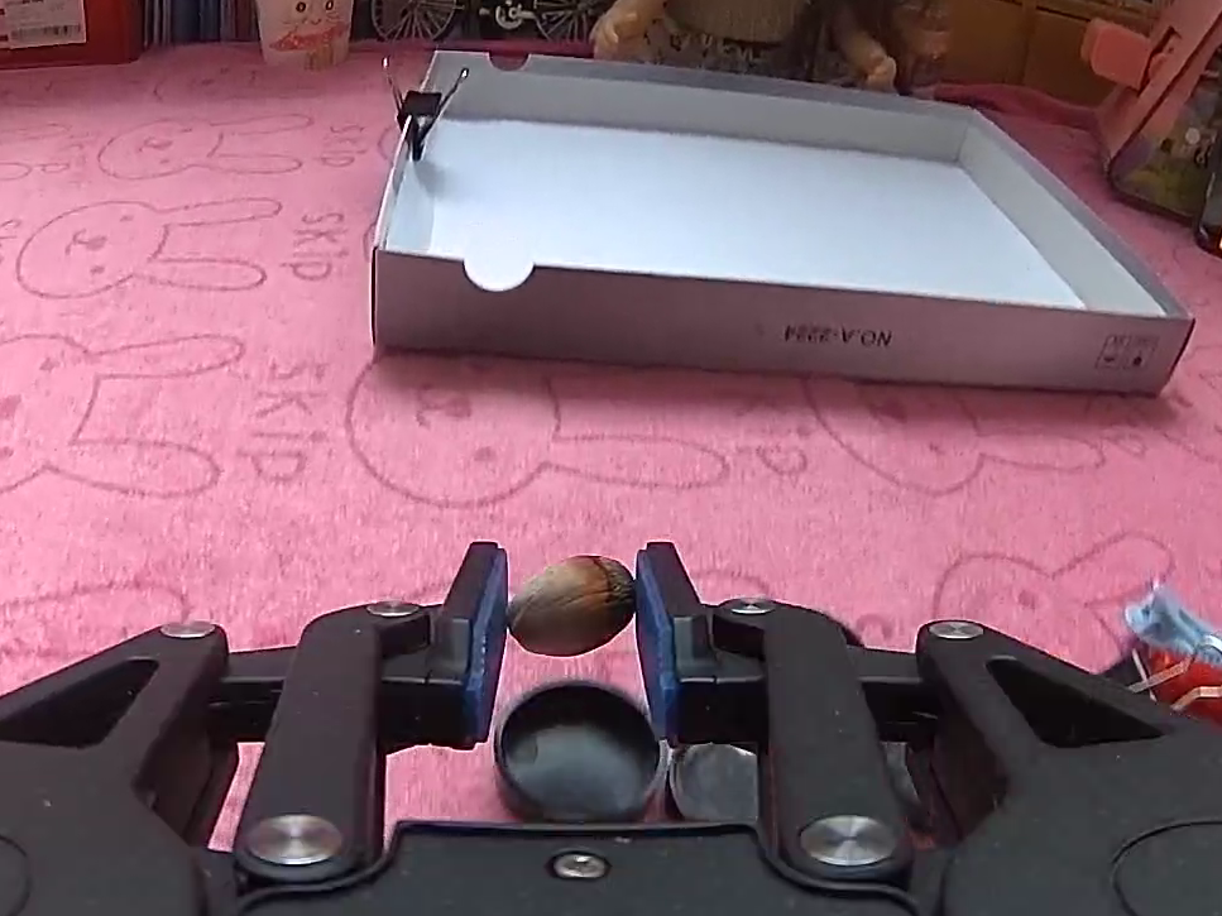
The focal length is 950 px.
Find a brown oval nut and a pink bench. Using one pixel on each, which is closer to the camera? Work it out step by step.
Brown oval nut: pixel (573, 608), depth ≈ 14.7 cm
Pink bench: pixel (80, 428), depth ≈ 24.8 cm
Depths: 14.7 < 24.8
Closer: brown oval nut
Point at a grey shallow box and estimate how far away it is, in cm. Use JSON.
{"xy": [762, 334], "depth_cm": 29.7}
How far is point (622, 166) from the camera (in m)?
0.443
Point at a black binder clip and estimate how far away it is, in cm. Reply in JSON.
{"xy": [417, 115], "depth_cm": 38.1}
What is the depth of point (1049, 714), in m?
0.079
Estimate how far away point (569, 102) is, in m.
0.484
